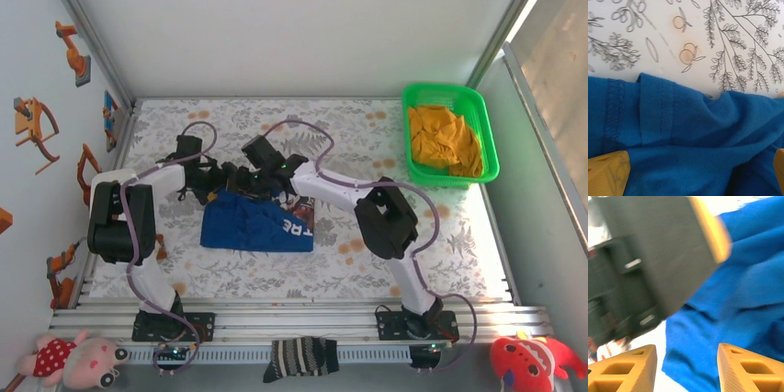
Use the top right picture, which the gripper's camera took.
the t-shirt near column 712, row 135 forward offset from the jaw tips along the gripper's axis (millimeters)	12
